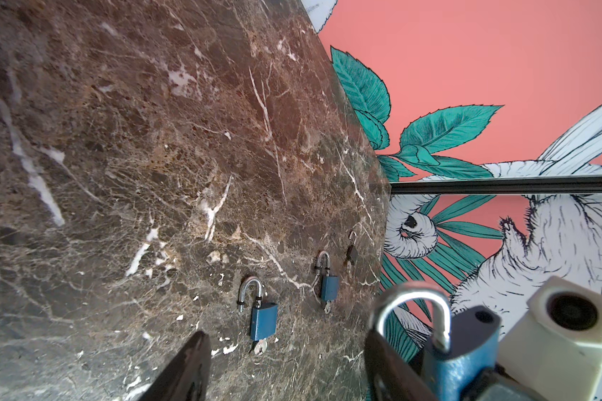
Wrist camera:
Is the small dark padlock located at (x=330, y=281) past the 0.16m mark from the gripper's fingertips when measured in a straight line? Return JSON.
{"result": true}

Keeping the gripper still, would the silver shackle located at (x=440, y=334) need to go left to be in line with it? Return JSON.
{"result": true}

The small dark padlock stays put; to reach it, must the silver shackle move farther from the camera or closer to it? Return JSON.
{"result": "farther"}

